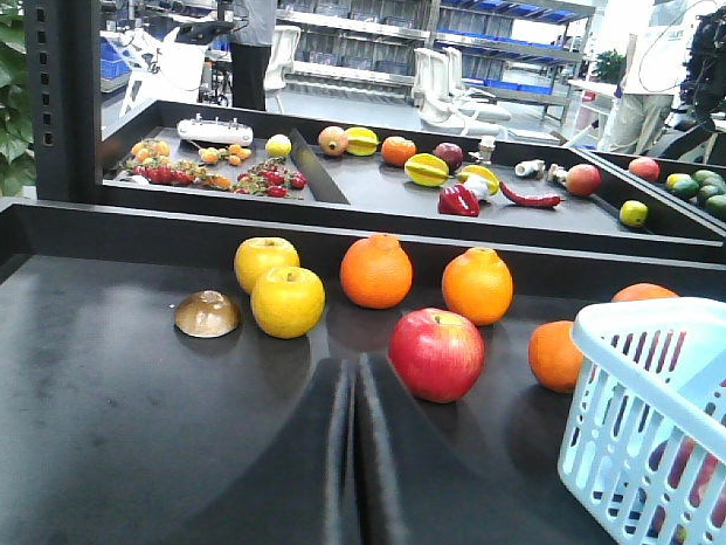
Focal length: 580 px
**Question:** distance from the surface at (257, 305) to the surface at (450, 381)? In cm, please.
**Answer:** 24.2 centimetres.

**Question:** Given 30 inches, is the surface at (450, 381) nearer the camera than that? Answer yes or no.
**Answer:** Yes.

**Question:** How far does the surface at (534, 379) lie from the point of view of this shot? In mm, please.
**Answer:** 706 millimetres.

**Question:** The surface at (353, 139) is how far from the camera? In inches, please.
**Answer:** 62.8 inches.

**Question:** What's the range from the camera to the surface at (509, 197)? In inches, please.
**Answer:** 53.9 inches.

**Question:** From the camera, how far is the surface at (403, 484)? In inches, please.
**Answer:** 2.9 inches.

